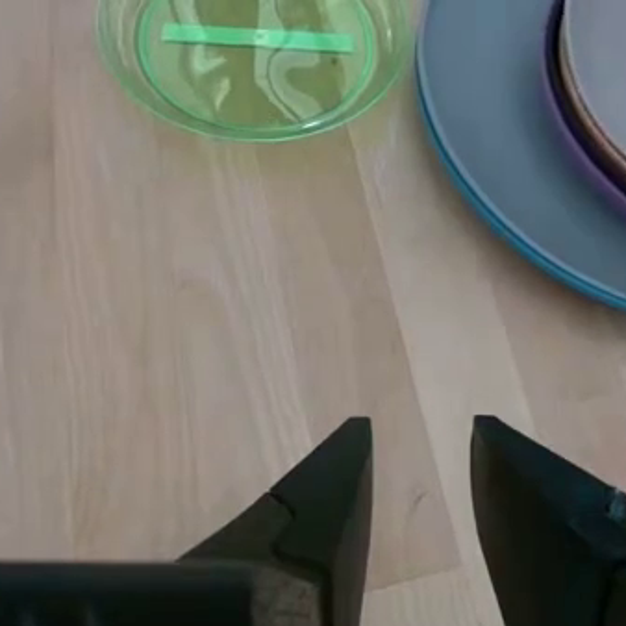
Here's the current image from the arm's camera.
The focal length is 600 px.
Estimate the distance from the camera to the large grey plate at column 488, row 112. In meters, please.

0.300

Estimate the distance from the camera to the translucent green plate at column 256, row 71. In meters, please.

0.306

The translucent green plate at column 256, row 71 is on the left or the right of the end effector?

left

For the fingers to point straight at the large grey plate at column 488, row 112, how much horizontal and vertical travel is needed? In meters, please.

0.053 to the right and 0.057 up

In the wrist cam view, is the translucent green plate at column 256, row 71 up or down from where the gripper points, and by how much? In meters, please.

0.076 up

